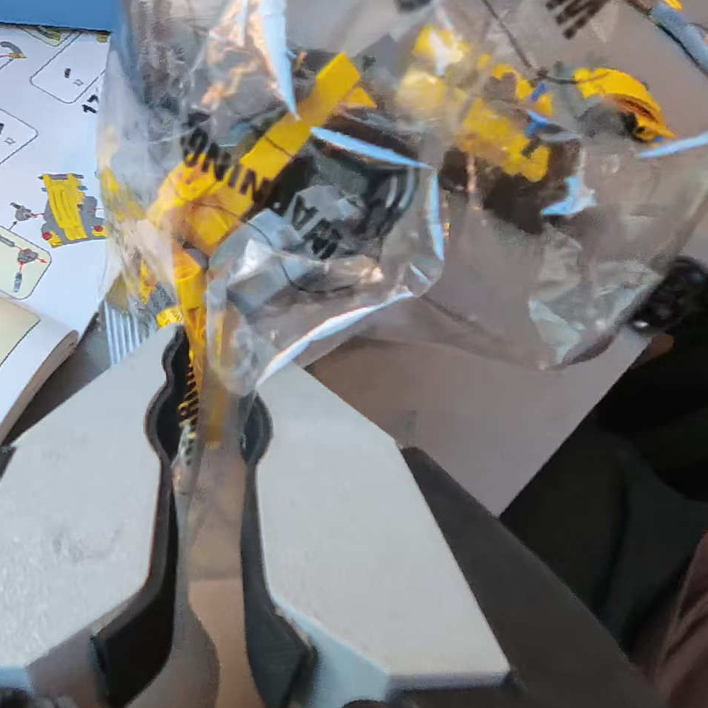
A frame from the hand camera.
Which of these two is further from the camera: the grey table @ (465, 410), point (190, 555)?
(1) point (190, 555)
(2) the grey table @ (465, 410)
(2)

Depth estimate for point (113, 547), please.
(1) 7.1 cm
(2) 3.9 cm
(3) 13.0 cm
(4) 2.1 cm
(1)

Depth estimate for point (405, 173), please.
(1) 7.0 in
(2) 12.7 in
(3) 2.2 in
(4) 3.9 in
(4)

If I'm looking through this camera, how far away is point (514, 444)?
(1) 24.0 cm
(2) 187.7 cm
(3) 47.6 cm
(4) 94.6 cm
(1)

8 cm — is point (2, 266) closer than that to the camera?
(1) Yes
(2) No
(2)

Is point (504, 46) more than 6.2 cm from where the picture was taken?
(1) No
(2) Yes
(2)

